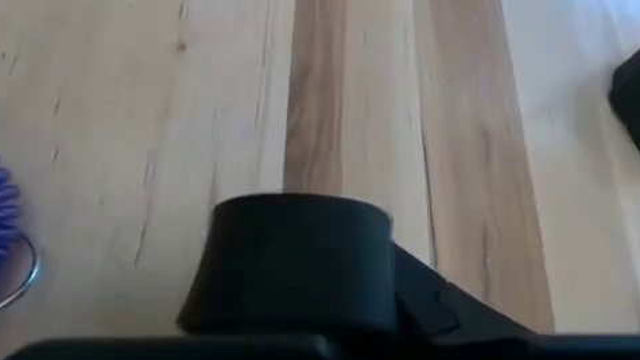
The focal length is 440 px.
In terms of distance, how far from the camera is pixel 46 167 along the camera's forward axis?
90 mm

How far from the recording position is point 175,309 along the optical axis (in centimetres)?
9.2

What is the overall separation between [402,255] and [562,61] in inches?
5.40

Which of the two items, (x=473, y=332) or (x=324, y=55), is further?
(x=324, y=55)

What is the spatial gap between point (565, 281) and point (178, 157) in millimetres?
123

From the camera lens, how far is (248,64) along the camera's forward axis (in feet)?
0.383

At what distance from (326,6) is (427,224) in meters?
0.073

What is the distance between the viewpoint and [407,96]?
13.6 cm

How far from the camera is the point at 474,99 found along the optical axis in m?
0.148

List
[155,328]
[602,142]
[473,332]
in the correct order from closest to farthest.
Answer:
[473,332] → [155,328] → [602,142]

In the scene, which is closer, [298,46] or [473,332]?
[473,332]

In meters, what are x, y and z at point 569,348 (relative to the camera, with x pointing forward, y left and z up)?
(0.036, -0.020, -0.014)

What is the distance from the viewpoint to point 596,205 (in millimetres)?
157

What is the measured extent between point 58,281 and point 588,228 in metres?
0.158

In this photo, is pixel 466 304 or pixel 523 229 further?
pixel 523 229

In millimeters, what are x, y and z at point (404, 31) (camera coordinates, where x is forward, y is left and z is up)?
(145, -28, 50)

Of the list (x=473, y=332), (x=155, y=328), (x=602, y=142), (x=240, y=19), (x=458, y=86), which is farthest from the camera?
(x=602, y=142)

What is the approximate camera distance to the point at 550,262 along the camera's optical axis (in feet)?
0.456

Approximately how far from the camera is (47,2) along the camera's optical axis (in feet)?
0.328

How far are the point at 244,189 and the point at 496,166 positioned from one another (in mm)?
84

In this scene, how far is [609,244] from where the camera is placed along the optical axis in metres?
0.153

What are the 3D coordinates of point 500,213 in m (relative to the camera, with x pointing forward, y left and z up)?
(0.137, -0.056, -0.010)

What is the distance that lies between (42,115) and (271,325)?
0.071 metres
